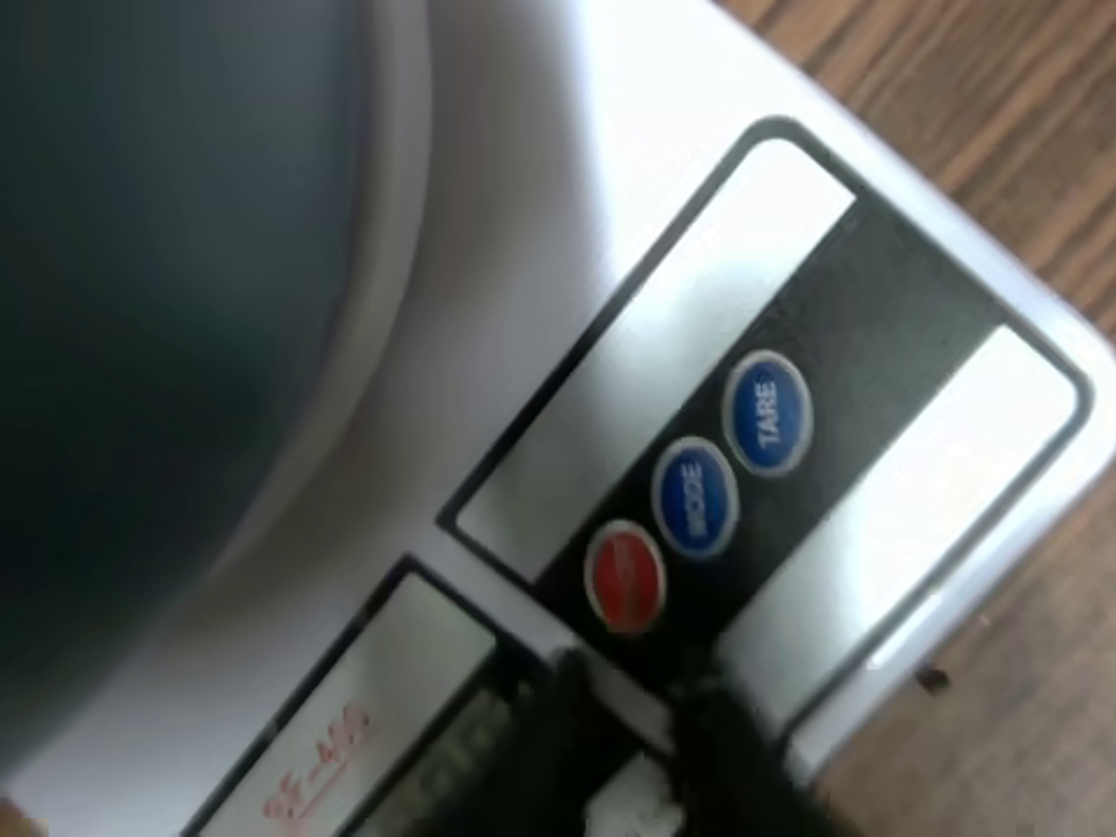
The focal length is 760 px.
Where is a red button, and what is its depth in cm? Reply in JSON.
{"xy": [626, 577], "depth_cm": 10.1}
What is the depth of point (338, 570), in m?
0.103
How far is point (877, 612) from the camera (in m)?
0.100
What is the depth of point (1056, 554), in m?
0.110
